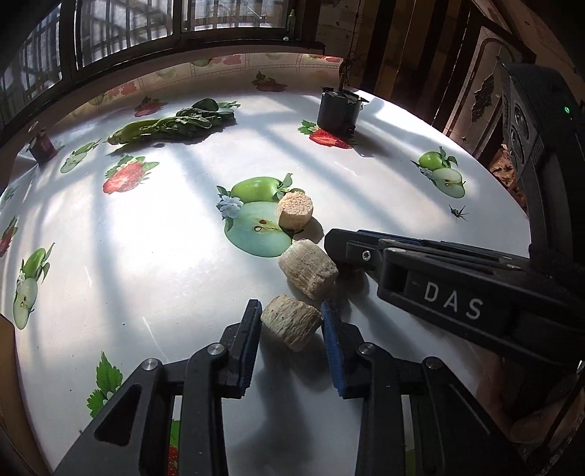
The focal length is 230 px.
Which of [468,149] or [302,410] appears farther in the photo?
[468,149]

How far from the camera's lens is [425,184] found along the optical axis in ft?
0.792

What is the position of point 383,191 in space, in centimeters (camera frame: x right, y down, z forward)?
(9.6, -5.8, 21.7)

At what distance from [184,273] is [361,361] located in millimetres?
121

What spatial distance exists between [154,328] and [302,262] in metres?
0.101

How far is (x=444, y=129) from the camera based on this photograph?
171.9 cm

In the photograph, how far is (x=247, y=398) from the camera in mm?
100

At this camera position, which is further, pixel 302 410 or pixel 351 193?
pixel 351 193

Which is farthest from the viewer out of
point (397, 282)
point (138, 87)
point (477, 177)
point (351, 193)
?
point (138, 87)

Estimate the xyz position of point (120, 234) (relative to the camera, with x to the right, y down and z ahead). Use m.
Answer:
(-0.144, -0.010, 0.149)

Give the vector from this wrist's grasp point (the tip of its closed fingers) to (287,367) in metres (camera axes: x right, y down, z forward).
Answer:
(-0.002, 0.033, -0.017)

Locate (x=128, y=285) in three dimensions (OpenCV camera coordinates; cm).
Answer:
(-11.5, 2.7, 12.6)

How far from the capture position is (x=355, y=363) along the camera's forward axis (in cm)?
7.1

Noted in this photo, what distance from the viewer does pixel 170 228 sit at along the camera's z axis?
0.159 meters

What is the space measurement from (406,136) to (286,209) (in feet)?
0.935

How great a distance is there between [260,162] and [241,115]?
0.470ft

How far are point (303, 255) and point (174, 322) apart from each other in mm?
89

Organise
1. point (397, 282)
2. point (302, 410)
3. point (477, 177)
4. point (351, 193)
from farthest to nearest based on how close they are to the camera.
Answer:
1. point (477, 177)
2. point (351, 193)
3. point (302, 410)
4. point (397, 282)

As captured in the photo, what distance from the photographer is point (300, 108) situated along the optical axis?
336 mm

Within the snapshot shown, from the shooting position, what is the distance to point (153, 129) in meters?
0.232

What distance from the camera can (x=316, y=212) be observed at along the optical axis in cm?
18.6

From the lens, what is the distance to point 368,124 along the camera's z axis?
13.01 inches

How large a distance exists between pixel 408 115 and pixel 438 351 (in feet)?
1.255

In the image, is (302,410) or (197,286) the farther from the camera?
(197,286)

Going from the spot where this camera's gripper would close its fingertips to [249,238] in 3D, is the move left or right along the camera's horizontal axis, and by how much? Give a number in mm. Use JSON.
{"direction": "left", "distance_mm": 31}

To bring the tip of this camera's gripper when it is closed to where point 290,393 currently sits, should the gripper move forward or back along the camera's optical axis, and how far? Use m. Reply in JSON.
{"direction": "back", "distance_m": 0.026}

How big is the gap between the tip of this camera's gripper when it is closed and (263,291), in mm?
20
